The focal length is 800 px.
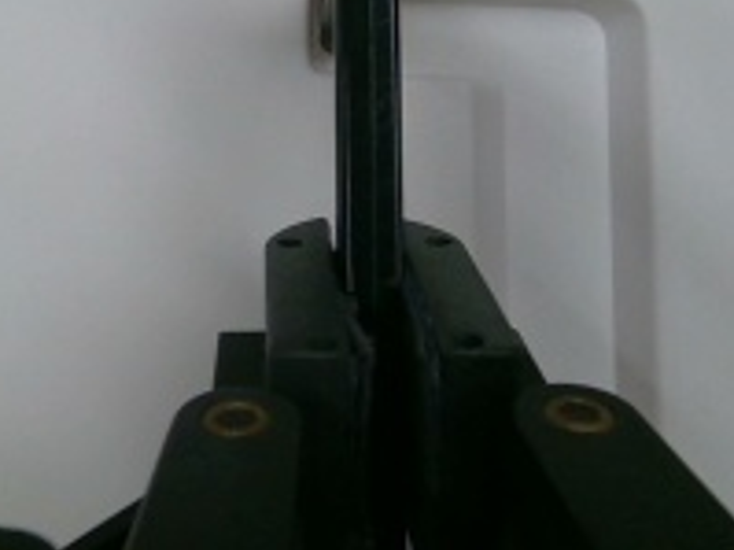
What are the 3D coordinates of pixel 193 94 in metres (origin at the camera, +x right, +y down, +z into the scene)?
(-0.029, -0.030, 0.130)

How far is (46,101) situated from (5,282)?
2.9 cm

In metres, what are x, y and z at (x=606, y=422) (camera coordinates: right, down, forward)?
(0.021, 0.013, 0.073)

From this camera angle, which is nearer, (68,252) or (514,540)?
(514,540)

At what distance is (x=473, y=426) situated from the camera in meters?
0.077

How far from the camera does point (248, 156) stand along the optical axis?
13.3cm

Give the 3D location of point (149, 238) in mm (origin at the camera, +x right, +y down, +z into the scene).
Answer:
(-36, -6, 128)

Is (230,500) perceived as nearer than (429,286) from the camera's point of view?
Yes

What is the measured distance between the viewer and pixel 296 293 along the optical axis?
8.7 centimetres

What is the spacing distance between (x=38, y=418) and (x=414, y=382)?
7.1 centimetres

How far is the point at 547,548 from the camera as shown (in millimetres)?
66

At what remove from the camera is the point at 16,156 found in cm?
12.0

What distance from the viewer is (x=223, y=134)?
5.18 inches

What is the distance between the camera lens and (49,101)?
0.122 m

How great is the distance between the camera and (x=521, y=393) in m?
0.077

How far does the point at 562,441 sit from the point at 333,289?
0.030 m

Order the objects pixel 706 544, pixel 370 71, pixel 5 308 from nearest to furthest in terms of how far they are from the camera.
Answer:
pixel 706 544, pixel 370 71, pixel 5 308

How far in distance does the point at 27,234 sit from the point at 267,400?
6.8cm

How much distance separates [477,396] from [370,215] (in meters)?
0.023

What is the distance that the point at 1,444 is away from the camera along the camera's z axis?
122 millimetres

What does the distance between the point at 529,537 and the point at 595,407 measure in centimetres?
1.3

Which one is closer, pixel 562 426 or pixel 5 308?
pixel 562 426

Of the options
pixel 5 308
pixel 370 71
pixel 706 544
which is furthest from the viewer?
pixel 5 308
